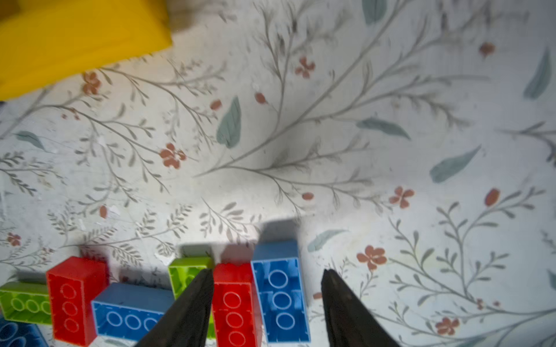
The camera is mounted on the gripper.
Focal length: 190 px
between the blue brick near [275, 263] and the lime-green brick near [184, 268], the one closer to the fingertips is the blue brick.
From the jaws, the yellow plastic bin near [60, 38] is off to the left as seen in the photo.
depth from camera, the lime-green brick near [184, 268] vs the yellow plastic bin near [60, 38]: farther
